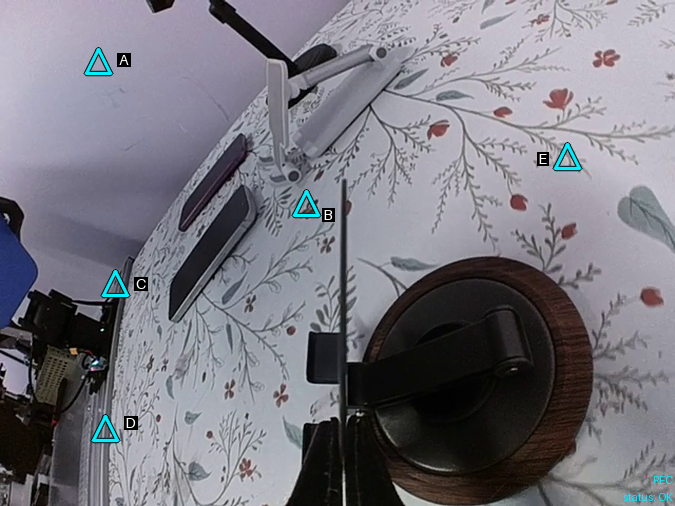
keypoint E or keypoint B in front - keypoint E
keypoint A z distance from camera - 47 cm
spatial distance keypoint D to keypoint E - 54 cm
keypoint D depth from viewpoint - 36 cm
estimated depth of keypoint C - 68 cm
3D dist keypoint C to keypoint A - 46 cm
